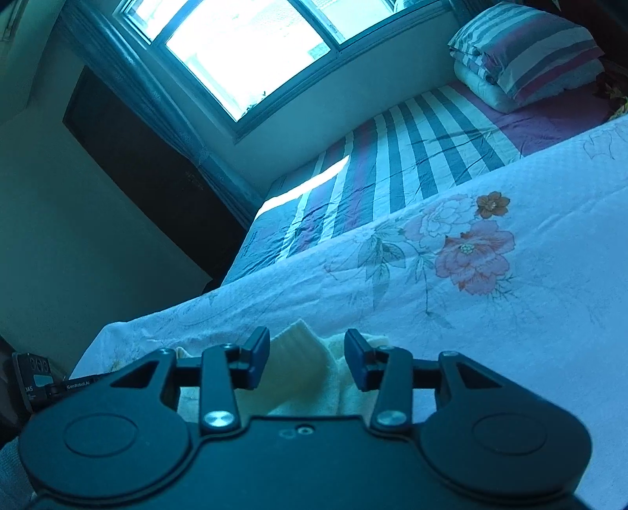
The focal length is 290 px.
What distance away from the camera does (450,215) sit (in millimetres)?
221

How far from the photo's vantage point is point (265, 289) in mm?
334

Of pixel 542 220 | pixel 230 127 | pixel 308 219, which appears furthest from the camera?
pixel 230 127

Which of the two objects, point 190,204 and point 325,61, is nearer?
point 325,61

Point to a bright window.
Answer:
(243,51)

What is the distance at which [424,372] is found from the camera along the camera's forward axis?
8.3cm

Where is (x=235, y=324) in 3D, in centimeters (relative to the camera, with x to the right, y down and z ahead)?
(-8.2, 6.5, 32.1)

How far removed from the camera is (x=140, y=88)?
4.712 ft

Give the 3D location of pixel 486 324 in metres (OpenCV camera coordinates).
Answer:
(0.103, 0.033, 0.143)

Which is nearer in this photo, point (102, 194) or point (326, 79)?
point (326, 79)

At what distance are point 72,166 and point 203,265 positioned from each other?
1679 millimetres

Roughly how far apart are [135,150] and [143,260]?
3.303ft

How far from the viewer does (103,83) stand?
4.908ft

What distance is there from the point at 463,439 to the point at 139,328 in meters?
0.711

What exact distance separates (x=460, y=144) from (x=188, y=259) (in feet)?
8.510

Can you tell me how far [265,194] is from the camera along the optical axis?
2.015m

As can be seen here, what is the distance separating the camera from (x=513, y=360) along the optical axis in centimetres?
11.8

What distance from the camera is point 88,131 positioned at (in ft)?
6.068
